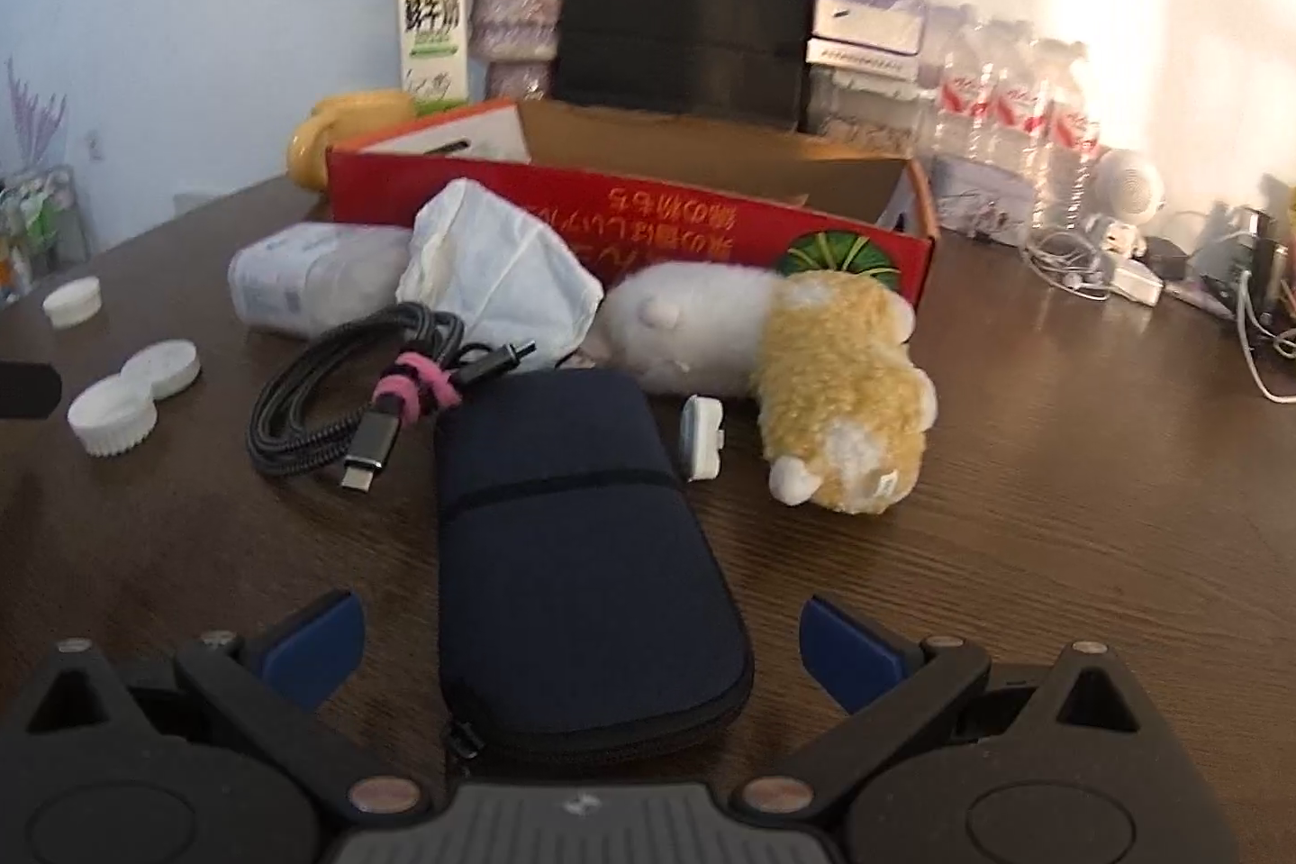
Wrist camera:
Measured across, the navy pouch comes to 69 mm.
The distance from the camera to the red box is 296 mm.
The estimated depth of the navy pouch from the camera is 161 mm.
